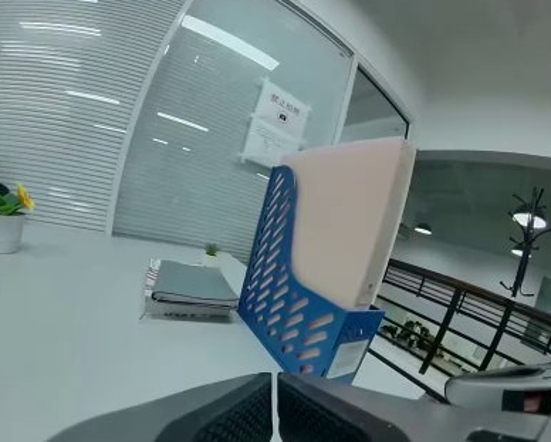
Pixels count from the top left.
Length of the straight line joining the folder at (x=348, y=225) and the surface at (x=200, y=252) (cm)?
81.9 cm
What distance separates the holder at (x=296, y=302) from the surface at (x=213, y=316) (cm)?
18.5 cm
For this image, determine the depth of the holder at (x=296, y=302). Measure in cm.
27.4 cm
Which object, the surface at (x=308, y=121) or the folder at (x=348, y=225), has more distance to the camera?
the surface at (x=308, y=121)
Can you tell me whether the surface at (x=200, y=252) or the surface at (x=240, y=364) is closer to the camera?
the surface at (x=240, y=364)
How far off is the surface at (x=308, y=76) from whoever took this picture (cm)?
125.0 cm
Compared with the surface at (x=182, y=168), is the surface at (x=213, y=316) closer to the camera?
yep
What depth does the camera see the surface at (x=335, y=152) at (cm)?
29.4 cm
